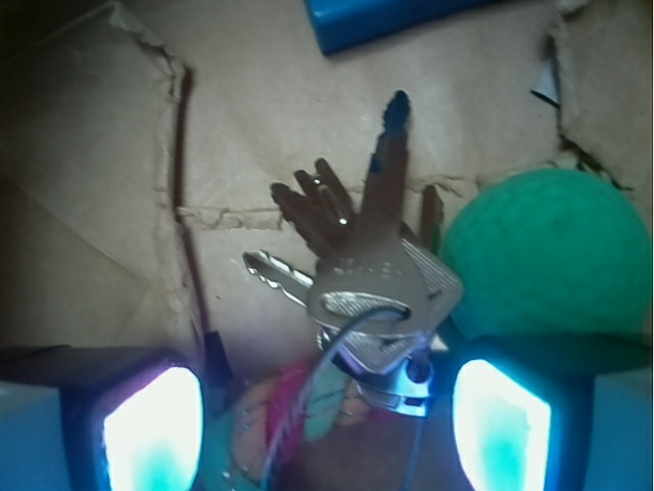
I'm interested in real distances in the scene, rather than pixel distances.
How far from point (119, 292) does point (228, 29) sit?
0.246 ft

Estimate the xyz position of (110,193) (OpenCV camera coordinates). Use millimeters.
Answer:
(-53, -15, 87)

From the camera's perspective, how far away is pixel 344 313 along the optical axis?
64mm

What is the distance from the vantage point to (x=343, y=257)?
0.226ft

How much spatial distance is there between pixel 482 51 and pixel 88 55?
10.4 centimetres

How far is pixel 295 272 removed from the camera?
0.274 ft

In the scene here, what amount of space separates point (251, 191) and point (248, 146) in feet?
0.038

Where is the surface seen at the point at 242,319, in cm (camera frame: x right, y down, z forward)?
(-1.8, 1.8, 8.6)

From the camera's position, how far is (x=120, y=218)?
87 millimetres

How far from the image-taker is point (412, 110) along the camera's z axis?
0.084 metres

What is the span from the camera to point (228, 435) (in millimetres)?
72

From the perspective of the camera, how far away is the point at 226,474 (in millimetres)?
68

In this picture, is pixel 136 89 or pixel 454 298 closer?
pixel 454 298

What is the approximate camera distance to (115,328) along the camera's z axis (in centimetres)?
8.7

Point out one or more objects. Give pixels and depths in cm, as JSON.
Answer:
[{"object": "green ball", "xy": [546, 261], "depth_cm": 5.6}, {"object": "blue block", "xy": [393, 20], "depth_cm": 7.7}, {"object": "silver keys", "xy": [370, 276], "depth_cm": 6.5}]

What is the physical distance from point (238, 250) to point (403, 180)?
44 millimetres

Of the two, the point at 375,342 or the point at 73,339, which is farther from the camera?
the point at 73,339
